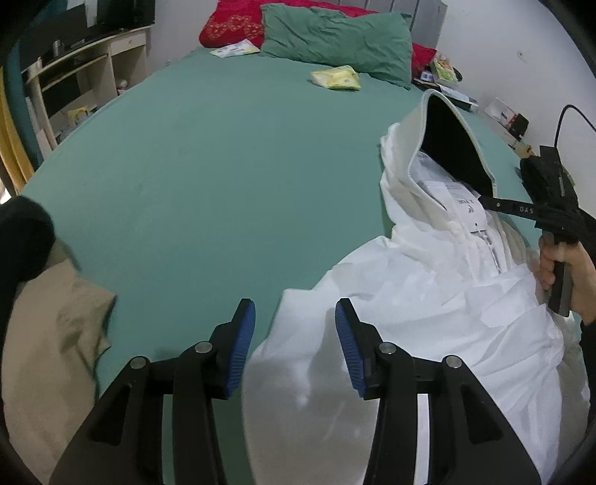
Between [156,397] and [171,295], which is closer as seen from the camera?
[156,397]

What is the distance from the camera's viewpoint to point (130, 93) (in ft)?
1.25

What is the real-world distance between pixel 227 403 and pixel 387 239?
0.17 meters

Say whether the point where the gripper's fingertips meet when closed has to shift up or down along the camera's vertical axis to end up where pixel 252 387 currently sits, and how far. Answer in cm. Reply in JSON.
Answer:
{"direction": "down", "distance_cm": 4.9}

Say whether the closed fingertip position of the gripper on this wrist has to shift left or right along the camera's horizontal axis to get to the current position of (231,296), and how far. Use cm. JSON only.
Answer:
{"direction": "left", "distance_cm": 4.2}

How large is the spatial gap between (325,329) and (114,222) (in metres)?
0.20

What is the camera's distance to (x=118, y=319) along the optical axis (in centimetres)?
12.1

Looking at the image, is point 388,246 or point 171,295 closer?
point 171,295

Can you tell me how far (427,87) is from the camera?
2.482ft

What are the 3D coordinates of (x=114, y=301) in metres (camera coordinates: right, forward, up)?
(-0.134, 0.127, -0.043)

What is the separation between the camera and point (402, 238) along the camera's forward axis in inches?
7.27

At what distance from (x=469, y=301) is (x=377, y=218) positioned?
0.384 ft

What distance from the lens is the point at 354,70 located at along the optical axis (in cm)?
66.9

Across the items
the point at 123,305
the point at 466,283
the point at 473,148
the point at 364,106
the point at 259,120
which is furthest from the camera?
the point at 364,106

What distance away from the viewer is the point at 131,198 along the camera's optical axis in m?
0.18

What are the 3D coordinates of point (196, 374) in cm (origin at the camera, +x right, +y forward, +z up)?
(-3.2, 6.2, -4.3)

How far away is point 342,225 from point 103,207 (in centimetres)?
24.0

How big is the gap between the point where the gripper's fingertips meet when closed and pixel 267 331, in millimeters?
28

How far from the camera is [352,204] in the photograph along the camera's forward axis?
0.21 metres

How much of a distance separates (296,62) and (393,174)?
71.4 centimetres

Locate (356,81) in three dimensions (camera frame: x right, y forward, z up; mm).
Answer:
(156, 463, 413)

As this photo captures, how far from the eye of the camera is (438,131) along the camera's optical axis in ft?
0.79

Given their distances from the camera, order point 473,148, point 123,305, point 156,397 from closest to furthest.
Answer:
1. point 156,397
2. point 123,305
3. point 473,148

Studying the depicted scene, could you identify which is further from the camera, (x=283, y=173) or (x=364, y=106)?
(x=364, y=106)

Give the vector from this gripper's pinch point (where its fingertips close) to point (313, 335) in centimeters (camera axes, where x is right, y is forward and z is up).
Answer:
(1.2, 0.4, -2.2)

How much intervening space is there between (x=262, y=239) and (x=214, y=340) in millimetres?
104

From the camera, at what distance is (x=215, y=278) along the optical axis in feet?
0.50
